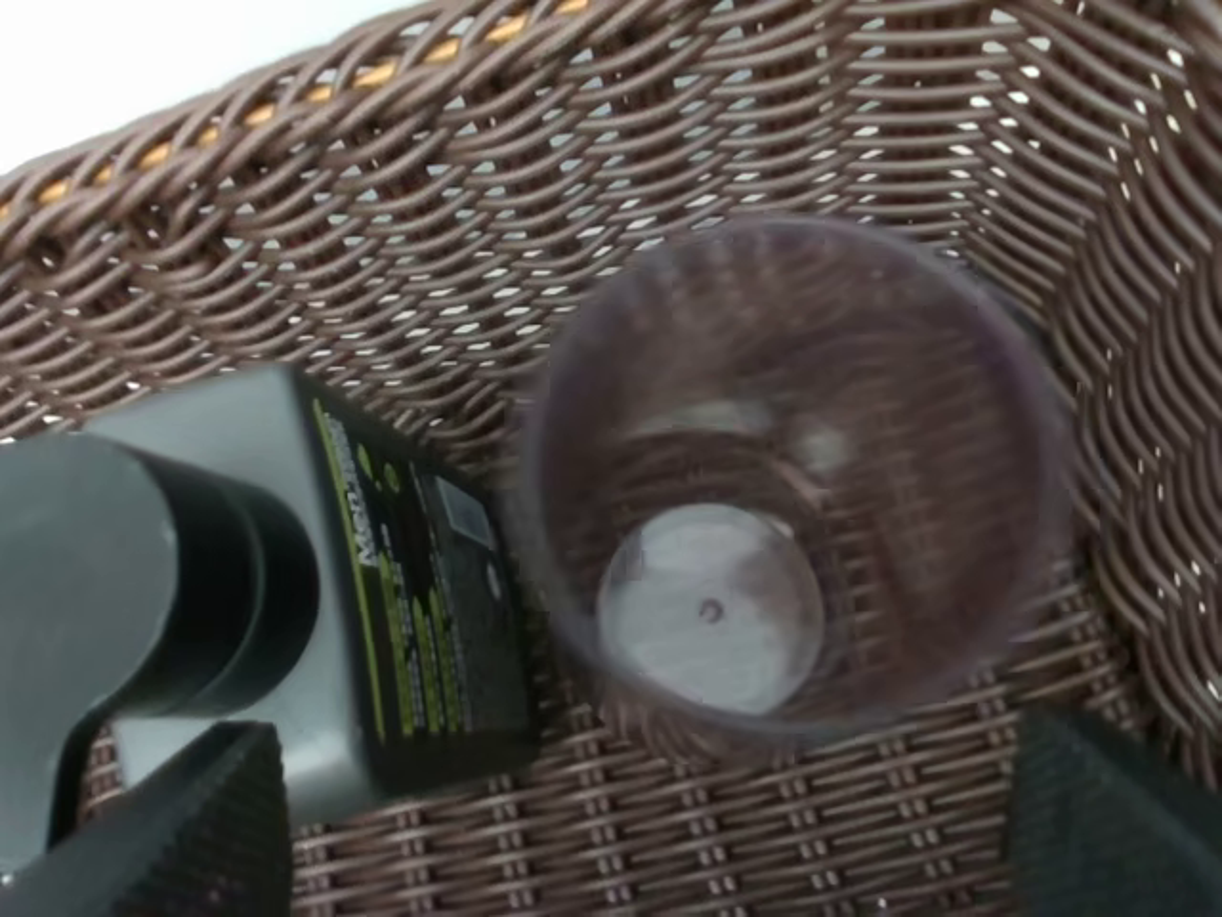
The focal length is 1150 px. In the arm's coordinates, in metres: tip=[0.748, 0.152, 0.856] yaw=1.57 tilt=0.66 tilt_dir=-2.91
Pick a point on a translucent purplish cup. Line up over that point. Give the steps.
Translucent purplish cup: at (793, 480)
Going straight down, the gripper lands at: (743, 743)
Offset right in the picture ≈ 0.013 m
Offset up in the picture ≈ 0.055 m
Picture right, in the arm's axes = (cos(yaw), sin(yaw)) = (cos(1.57), sin(1.57)) = (0.001, 1.000)
Picture up, in the arm's axes = (-sin(yaw), cos(yaw)) = (-1.000, 0.001)
Move = offset right · picture right + offset up · picture up = 0.013 · (0.001, 1.000) + 0.055 · (-1.000, 0.001) = (-0.055, 0.013) m
Goal = tip + move = (0.748, 0.152) + (-0.055, 0.013) = (0.693, 0.165) m
Distance to move = √((-0.055)² + 0.013²) = 0.057 m
Already lined up (within 0.02 m)? 0.057 ≥ 0.02, so no
